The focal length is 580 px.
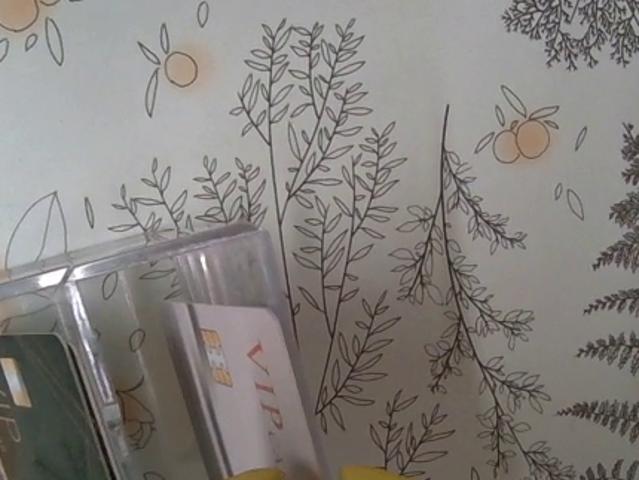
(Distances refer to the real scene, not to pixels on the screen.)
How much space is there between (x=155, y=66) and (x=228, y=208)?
0.129ft

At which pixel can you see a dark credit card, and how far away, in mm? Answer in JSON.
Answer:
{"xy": [40, 437], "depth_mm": 133}

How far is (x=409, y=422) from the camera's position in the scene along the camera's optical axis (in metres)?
0.160

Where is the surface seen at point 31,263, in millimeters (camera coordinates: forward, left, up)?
(144, 73, -6)

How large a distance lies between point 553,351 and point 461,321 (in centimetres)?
2.9

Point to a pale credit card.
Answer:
[256, 393]

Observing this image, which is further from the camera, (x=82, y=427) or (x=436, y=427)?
(x=436, y=427)

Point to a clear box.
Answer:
[92,289]

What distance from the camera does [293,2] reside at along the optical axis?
0.149 m

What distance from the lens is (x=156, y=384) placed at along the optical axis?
0.148m

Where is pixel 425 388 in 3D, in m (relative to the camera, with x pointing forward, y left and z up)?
(0.160, -0.030, -0.041)

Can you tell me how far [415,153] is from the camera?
0.511 feet

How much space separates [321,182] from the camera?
0.153 m

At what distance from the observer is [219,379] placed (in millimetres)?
134

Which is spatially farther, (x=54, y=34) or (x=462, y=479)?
(x=462, y=479)

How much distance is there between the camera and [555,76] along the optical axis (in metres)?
0.160

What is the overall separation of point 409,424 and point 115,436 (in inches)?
3.12

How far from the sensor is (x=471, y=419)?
163 mm

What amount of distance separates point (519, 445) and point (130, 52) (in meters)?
0.150
